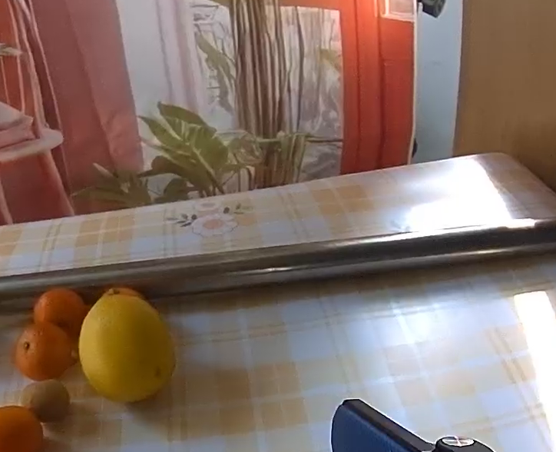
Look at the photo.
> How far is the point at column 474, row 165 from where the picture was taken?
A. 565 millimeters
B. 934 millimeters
A.
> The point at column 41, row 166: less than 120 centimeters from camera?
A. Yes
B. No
A.
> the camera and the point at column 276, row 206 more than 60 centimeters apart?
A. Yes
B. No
B.
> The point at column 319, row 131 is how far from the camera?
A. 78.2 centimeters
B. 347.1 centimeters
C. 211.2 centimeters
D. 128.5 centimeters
A.
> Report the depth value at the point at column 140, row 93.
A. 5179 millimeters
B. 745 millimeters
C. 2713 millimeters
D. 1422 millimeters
B.
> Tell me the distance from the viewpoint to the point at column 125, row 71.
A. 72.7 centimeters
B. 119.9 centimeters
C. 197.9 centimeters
A.
